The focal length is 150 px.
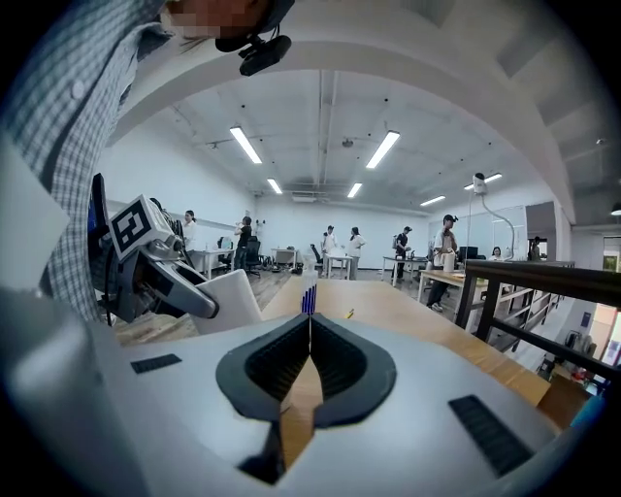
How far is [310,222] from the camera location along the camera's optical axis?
5.611 m

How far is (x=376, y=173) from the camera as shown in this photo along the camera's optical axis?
165.21 inches

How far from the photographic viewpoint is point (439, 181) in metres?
3.871

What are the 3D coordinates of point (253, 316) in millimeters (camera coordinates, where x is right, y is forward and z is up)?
(-79, 184, -98)

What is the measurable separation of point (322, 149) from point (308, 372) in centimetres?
405.7

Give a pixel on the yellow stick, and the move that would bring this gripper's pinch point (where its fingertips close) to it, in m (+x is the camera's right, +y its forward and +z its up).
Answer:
(348,314), offset (0.160, 0.454, -0.229)

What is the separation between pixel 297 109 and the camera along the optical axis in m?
2.064

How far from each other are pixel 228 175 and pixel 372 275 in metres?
5.668

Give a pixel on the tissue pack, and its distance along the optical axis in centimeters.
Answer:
(237, 301), 17.5 centimeters

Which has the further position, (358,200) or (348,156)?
(358,200)

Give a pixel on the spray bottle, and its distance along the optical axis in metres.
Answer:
(307, 292), 0.534 metres

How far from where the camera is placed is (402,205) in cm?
530.8

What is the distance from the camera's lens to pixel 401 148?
2875 millimetres

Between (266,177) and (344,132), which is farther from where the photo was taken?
(266,177)

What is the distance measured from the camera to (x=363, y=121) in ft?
7.633

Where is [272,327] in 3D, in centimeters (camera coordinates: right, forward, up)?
(-2.5, 8.6, -5.2)

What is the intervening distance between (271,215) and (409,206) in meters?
5.637

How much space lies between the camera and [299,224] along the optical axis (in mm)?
5631

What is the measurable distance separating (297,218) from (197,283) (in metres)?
5.542

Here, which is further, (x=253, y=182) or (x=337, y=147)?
(x=253, y=182)
